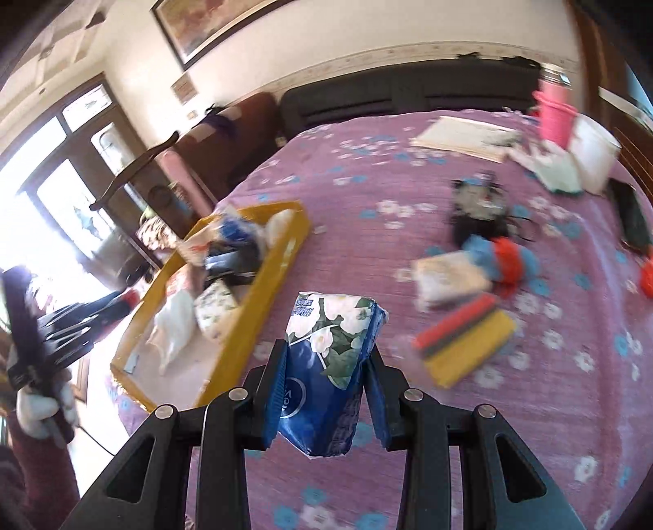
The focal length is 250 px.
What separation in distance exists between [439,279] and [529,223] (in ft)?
0.529

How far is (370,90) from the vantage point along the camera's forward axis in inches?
45.42

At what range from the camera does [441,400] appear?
161 millimetres

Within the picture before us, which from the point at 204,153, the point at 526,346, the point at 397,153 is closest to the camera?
the point at 526,346

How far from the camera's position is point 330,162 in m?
0.482

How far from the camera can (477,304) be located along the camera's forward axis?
7.03 inches

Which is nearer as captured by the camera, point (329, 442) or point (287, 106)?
point (329, 442)

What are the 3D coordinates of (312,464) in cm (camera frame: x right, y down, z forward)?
(-0.8, 14.6, 16.0)

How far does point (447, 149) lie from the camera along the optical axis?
0.373m

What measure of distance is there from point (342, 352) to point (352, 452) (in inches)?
4.78

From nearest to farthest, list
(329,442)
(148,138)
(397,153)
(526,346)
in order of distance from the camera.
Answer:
(329,442) < (526,346) < (397,153) < (148,138)

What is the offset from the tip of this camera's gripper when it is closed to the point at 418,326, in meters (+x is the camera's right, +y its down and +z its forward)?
(0.084, 0.004, 0.078)

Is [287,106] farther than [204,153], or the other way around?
[287,106]

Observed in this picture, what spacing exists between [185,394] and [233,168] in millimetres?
1444

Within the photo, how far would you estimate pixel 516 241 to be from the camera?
216mm

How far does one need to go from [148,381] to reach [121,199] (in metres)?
3.092

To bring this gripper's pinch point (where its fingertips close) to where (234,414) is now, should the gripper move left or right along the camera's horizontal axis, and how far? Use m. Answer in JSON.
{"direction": "left", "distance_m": 0.028}

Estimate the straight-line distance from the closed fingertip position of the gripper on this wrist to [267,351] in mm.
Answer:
136

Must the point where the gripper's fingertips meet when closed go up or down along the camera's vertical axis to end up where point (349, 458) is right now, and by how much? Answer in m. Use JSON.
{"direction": "down", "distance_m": 0.099}

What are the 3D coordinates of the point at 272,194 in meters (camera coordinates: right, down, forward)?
(-0.097, -0.167, 0.453)

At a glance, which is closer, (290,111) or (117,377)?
(117,377)

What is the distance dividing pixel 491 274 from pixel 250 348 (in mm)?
245

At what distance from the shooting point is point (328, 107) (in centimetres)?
132.5

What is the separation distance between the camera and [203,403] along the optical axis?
0.612 feet

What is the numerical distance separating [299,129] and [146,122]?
2248mm

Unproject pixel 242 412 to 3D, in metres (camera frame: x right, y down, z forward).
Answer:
(-0.025, 0.041, 0.069)

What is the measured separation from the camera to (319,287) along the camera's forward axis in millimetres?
277
